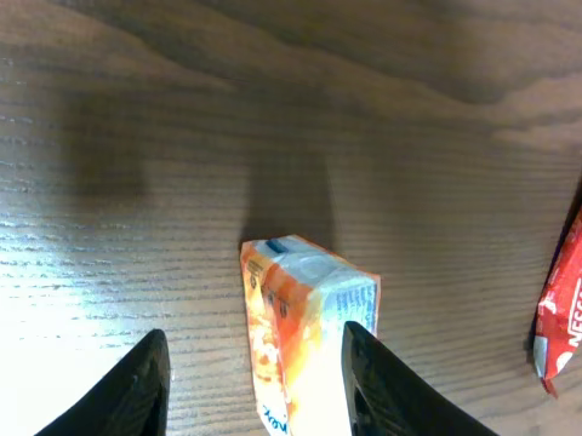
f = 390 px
* **the red packet at (x=569, y=290) forward separation from the gripper tips along the gripper's pointing direction:** 0.12m.
* **the red packet at (x=569, y=290) sideways correction:** Right 0.19m.
* **viewer distance to the orange tissue pack:** 0.11m.
* **sideways move to the orange tissue pack:** Right 0.02m.
